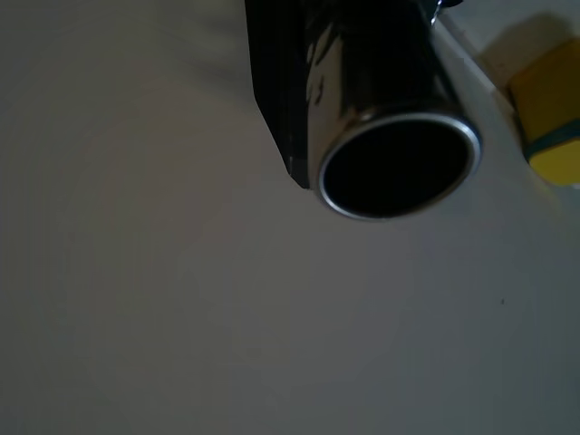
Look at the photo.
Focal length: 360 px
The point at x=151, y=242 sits 197 millimeters from the camera.
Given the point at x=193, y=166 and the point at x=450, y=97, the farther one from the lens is the point at x=193, y=166.
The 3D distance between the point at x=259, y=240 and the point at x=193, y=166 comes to 65 millimeters.
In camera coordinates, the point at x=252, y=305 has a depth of 221 millimeters.
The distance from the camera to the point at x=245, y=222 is 241 millimeters.
